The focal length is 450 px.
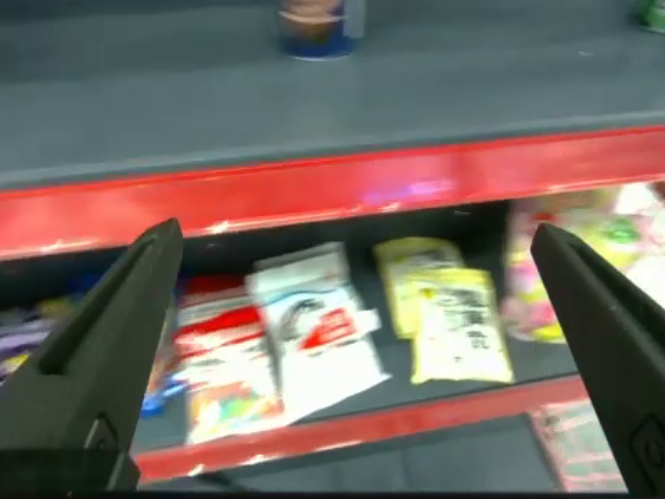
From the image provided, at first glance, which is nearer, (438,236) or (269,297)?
(269,297)

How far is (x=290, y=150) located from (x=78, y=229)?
0.142 meters

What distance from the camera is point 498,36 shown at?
0.435 m

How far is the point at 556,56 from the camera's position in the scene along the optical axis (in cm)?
40.0

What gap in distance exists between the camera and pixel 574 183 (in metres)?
0.323

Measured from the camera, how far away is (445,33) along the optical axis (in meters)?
0.441

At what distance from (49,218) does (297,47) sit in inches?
9.51

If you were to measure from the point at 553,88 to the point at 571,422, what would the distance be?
925 mm

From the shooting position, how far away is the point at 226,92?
358mm

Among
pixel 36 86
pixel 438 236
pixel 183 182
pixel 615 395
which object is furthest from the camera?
pixel 438 236

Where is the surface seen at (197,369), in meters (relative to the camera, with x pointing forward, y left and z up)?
(0.603, 0.181, -0.161)

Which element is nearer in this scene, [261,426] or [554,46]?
[554,46]

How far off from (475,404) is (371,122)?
470 millimetres

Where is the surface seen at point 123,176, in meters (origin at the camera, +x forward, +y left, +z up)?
(0.281, 0.130, 0.045)

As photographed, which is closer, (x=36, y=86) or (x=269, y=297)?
(x=36, y=86)

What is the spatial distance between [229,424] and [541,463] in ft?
2.334

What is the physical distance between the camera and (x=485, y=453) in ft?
3.132

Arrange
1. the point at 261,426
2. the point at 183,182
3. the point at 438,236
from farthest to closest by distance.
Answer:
the point at 438,236 > the point at 261,426 > the point at 183,182

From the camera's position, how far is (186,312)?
0.686 meters

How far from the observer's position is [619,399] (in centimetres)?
9.1

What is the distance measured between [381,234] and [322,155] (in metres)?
0.502

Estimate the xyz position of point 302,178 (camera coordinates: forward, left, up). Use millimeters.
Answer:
(293, 19, 45)

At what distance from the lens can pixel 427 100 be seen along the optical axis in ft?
1.124
